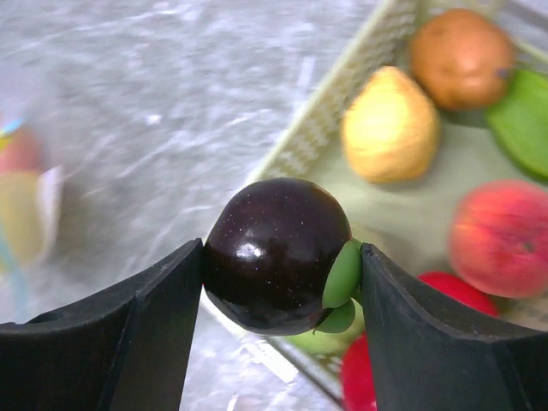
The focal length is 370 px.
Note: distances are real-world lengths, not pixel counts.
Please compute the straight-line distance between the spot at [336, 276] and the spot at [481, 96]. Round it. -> Looks like 19 cm.
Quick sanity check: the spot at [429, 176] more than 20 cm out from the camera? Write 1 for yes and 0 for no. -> 1
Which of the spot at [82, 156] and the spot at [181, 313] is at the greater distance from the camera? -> The spot at [82, 156], I'd say.
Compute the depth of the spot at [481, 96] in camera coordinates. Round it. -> Somewhere near 24 cm.
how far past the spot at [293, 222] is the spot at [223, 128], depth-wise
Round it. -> Roughly 24 cm farther from the camera.
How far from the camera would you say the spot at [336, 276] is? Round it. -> It's about 13 cm away.
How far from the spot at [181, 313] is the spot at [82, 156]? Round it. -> Looks like 35 cm.
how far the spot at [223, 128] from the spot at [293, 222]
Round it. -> Looks like 26 cm.
